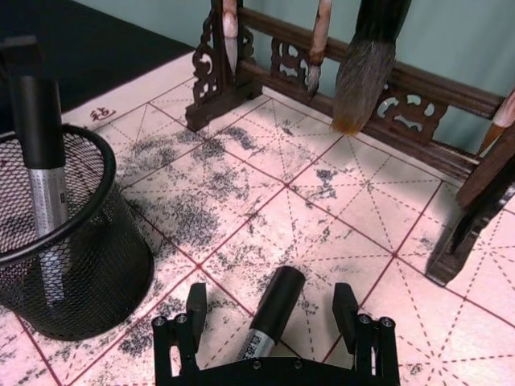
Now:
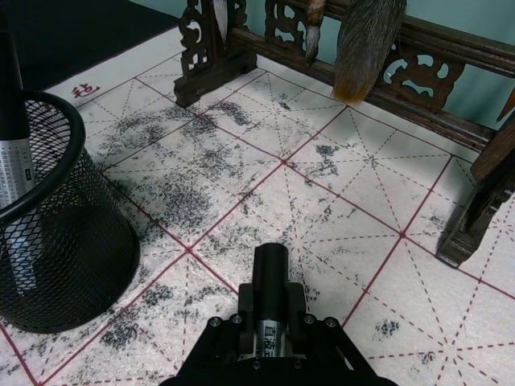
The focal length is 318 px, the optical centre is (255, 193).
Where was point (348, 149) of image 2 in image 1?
[345, 173]
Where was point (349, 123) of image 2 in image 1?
[347, 149]
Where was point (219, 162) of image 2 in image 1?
[227, 184]
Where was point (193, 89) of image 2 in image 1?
[203, 115]
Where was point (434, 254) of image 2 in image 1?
[423, 273]
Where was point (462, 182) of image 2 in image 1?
[450, 206]
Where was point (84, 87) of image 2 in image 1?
[101, 110]
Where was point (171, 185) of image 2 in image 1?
[183, 205]
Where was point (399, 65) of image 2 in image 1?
[391, 102]
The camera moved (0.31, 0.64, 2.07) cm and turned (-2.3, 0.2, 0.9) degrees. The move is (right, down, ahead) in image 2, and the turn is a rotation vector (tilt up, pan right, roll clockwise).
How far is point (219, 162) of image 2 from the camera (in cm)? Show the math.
Same point in image 1: (227, 184)
Lens distortion: small
With the camera's turn undone = (227, 184) rotated by (2.3, -0.2, -0.9) degrees = (226, 172)
Disparity in y = 172 - 162 = 10 px
Pixels from centre = 172 - 193 = -21 px
Depth = (focal length * move down - pixels from centre * move ahead) / disparity = (318 * 0.64 - (-21) * 2.07) / 10 = (203.52 - (-43.47)) / 10 = 246.99 / 10 = 24.7 cm
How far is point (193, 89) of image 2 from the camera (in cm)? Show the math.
Same point in image 1: (203, 115)
Lens distortion: small
With the camera's turn undone = (203, 115) rotated by (2.3, -0.2, -0.9) degrees = (200, 102)
Disparity in y = 102 - 89 = 13 px
Pixels from centre = 102 - 193 = -91 px
Depth = (focal length * move down - pixels from centre * move ahead) / disparity = (318 * 0.64 - (-91) * 2.07) / 13 = (203.52 - (-188.37)) / 13 = 391.89 / 13 = 30.1 cm
